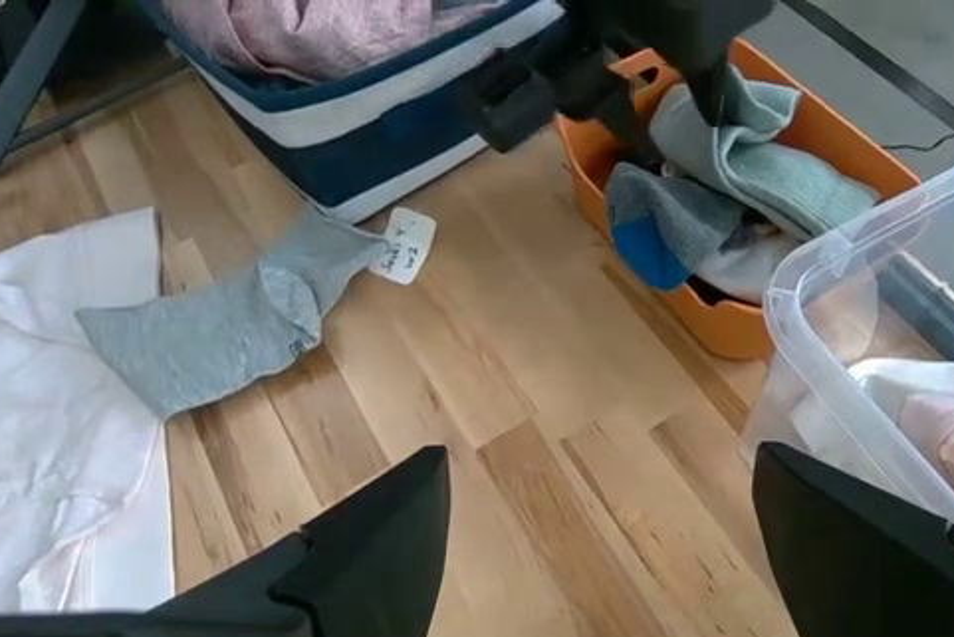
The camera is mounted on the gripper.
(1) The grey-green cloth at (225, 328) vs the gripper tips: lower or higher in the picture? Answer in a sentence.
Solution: The grey-green cloth at (225, 328) is higher in the picture.
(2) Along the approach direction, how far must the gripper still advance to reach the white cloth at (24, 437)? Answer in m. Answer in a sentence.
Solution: Looking down the gripper's axis, the fingertips are behind the white cloth at (24, 437) by 0.238 m.
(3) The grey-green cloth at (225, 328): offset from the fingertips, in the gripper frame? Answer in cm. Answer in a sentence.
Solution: In the end effector's own frame, reaching the grey-green cloth at (225, 328) takes a move of 21.4 cm to the left, 6.5 cm down and 28.1 cm forward.
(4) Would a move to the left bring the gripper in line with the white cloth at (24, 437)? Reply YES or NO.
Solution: YES
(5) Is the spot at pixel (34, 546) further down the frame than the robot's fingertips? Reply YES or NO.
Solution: YES.
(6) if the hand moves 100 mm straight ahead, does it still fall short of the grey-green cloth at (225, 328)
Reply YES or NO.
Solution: YES
